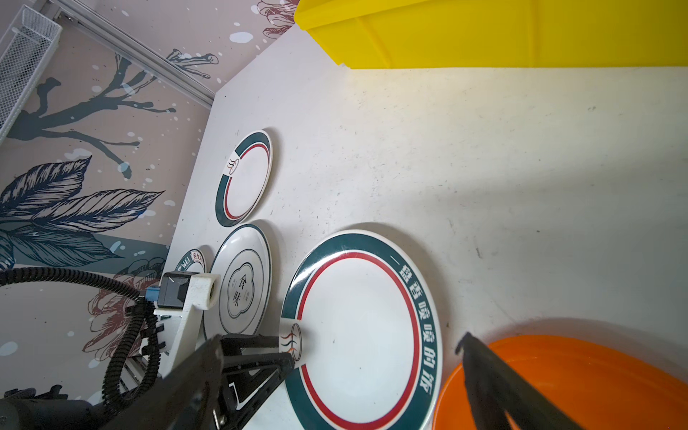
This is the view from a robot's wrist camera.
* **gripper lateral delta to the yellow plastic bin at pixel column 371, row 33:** Right 0.033 m.
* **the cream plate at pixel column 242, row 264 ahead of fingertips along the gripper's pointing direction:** 0.250 m.
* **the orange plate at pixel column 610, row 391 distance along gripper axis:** 0.010 m.
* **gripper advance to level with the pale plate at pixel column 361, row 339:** 0.094 m.
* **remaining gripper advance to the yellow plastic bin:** 0.242 m.
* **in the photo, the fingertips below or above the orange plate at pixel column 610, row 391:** Above.
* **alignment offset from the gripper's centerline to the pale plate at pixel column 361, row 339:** Right 0.020 m, down 0.120 m.
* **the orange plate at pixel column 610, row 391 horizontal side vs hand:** Right.
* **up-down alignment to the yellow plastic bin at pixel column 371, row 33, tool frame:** Up 0.129 m.
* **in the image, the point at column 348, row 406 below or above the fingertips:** Below.
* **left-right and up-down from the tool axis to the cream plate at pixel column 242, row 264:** Left 0.158 m, down 0.159 m.
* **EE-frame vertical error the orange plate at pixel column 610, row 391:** Down 0.048 m.
